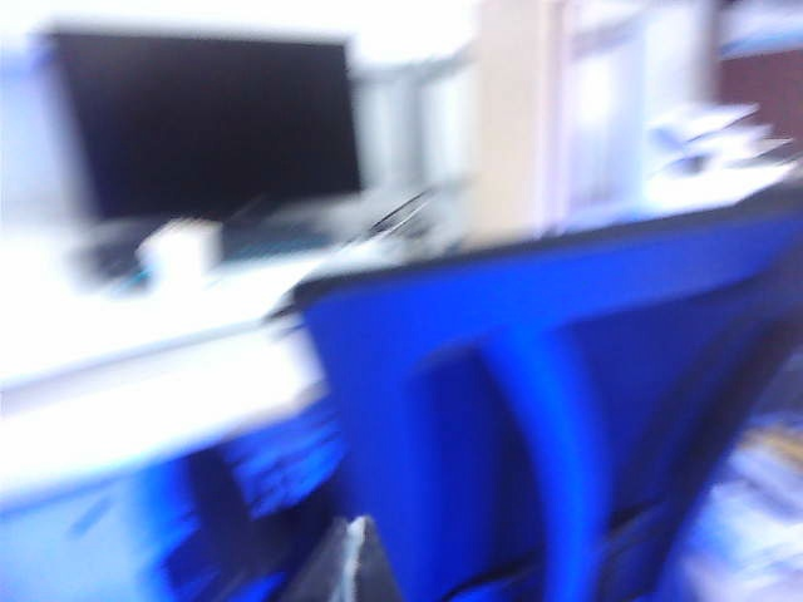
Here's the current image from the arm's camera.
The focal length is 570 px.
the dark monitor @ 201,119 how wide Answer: 30.8 cm
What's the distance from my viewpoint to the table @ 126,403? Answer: 65.2 cm
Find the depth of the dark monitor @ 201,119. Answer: 99.9 cm
